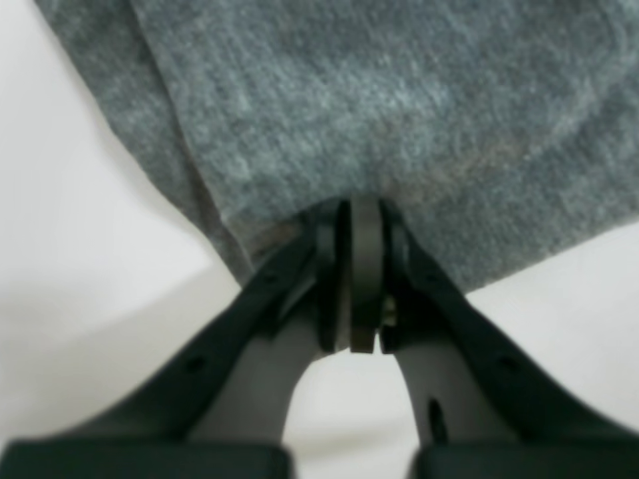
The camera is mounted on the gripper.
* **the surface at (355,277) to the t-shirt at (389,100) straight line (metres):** 0.06
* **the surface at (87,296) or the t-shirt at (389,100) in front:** t-shirt at (389,100)
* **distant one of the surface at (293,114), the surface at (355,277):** surface at (293,114)
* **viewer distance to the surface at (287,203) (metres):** 0.12
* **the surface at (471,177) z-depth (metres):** 0.11
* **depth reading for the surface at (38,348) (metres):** 0.16
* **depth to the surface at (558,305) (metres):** 0.12
